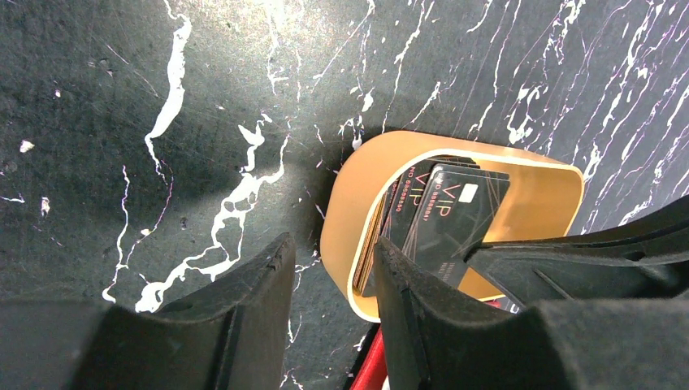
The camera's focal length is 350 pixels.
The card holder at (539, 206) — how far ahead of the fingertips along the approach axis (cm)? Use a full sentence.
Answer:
The along-axis distance from the fingertips to the card holder at (539, 206) works out to 8.6 cm.
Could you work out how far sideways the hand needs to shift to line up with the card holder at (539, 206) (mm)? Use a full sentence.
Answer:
In the left-right direction, the card holder at (539, 206) is displaced from the claw by 158 mm to the right.
